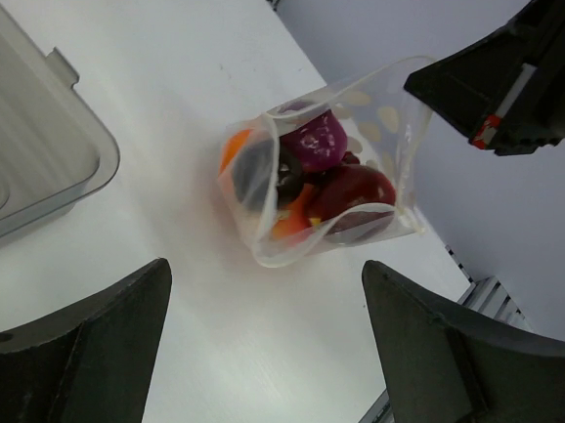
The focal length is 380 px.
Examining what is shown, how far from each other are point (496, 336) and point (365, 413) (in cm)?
39.0

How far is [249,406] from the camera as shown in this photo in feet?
1.144

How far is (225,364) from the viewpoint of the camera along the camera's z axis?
35.5 centimetres

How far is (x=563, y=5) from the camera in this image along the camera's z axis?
0.643 feet

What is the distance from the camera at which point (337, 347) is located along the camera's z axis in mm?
435

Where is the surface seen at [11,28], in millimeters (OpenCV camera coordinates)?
(-227, -153, 315)

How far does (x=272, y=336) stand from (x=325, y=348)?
6.9 cm

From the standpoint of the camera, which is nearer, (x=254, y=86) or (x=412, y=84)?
(x=412, y=84)

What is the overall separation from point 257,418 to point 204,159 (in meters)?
0.292

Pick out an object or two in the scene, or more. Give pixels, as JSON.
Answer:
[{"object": "zip-top bag", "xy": [322, 181]}]

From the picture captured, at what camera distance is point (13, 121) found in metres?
0.363

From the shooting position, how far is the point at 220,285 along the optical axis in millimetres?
394

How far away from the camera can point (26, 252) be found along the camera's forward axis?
313 millimetres

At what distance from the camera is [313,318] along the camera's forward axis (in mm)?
436

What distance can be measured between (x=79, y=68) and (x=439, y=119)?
579mm

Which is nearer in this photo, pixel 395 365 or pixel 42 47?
pixel 395 365

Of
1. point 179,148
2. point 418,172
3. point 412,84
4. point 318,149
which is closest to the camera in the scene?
point 412,84

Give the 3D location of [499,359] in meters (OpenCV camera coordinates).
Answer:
(0.036, 0.025, 0.063)
